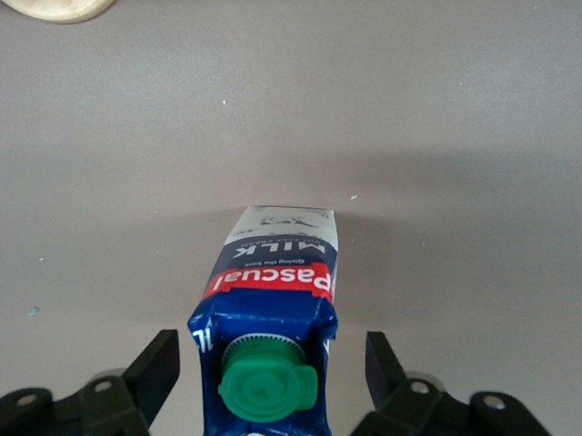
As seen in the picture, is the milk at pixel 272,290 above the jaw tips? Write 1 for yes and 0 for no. 1
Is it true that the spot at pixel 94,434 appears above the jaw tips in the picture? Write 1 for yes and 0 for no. 0
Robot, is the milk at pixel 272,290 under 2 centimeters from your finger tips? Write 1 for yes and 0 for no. 0
